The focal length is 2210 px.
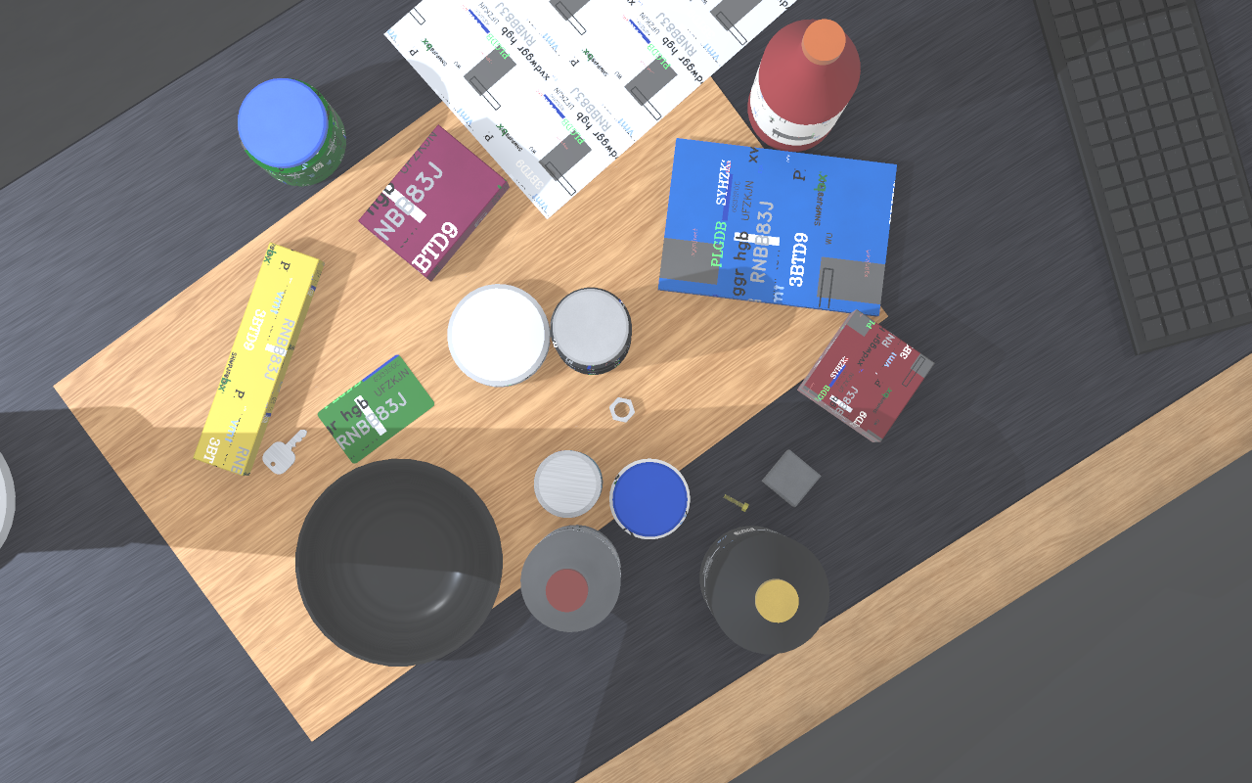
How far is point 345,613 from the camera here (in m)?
1.848

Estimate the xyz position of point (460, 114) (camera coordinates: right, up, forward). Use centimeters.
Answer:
(-14.1, 23.5, 187.6)

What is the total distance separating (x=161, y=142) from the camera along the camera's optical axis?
6.160 ft

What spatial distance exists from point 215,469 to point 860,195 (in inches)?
23.23

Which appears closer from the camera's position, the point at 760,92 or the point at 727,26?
the point at 760,92

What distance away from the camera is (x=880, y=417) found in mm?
1807

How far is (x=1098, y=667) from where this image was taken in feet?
6.631

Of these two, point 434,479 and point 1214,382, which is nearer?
point 434,479

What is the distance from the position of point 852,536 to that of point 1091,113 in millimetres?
409

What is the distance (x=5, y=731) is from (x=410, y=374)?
0.454 m

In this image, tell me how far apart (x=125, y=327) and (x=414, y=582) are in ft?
1.071

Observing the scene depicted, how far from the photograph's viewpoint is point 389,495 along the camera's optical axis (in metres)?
1.857

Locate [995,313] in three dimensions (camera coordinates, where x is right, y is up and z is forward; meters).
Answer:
(0.313, 0.066, 1.874)

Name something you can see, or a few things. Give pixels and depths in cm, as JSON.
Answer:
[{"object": "box", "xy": [434, 203], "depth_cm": 182.9}]

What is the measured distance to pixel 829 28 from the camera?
1578 mm

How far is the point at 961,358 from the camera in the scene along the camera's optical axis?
1873 millimetres

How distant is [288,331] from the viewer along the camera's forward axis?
183.5 centimetres
